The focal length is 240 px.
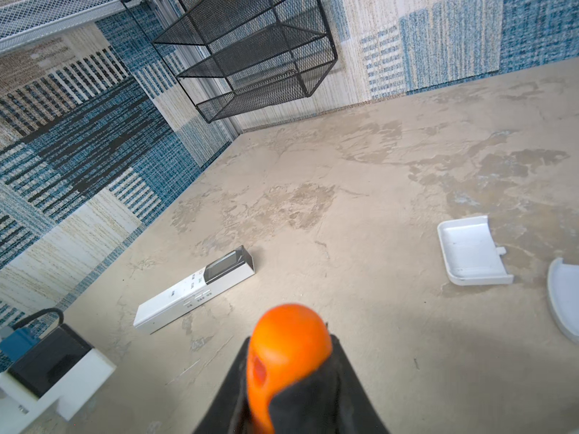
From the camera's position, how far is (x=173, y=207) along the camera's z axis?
1.810ft

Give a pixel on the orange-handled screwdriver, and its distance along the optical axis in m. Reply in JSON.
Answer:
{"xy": [288, 338], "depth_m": 0.067}

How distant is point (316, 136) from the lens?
472mm

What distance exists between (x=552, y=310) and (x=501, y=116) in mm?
231

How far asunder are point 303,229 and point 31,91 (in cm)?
57.3

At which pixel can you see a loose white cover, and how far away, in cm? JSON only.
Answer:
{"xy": [473, 251], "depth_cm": 19.3}

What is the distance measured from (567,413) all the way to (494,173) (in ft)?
0.60

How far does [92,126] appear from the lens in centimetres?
52.5

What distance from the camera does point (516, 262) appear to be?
0.18 meters

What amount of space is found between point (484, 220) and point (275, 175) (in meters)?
0.31

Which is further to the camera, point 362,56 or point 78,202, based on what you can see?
point 78,202

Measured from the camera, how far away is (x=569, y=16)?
0.30 metres

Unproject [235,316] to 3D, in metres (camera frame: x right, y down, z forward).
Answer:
(-0.057, 0.098, 0.258)

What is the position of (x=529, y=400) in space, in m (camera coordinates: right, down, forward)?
(0.128, 0.091, 0.131)

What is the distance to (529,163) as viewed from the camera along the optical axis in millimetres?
225

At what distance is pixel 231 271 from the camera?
0.28 meters

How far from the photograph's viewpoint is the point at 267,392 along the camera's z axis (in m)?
0.06

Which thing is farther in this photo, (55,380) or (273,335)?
(55,380)

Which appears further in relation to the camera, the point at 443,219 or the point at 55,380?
the point at 443,219
